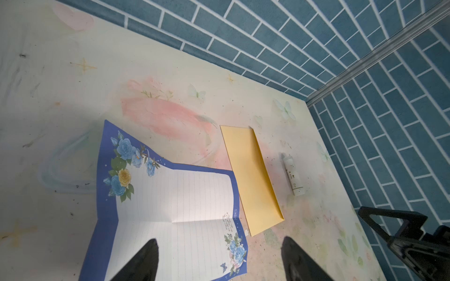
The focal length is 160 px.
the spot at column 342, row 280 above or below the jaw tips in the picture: Below
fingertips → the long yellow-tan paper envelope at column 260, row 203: 26.3 cm
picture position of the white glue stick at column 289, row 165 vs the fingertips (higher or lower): Higher
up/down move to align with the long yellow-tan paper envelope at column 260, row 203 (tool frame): Down 15.2 cm
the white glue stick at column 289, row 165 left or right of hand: Right
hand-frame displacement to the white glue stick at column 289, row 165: Right 19.5 cm, down 12.9 cm, forward 30.1 cm
